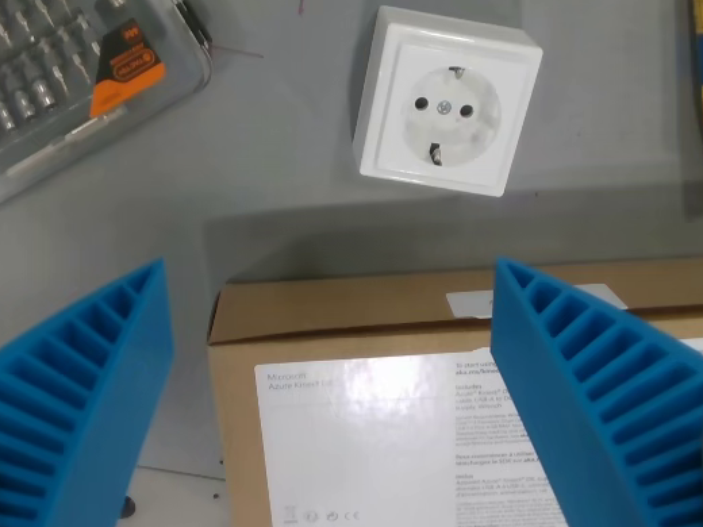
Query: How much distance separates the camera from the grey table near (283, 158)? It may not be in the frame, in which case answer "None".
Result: 37.9 centimeters.
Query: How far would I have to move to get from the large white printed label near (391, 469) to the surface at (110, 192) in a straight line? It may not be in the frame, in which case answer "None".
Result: 18.4 centimeters.
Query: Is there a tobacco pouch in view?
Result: No.
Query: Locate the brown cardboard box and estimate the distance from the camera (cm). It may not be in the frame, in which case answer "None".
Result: (337, 320), 35.4 centimeters
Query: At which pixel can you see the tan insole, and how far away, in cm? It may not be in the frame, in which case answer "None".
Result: None
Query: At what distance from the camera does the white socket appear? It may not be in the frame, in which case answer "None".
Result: 33.8 centimeters.
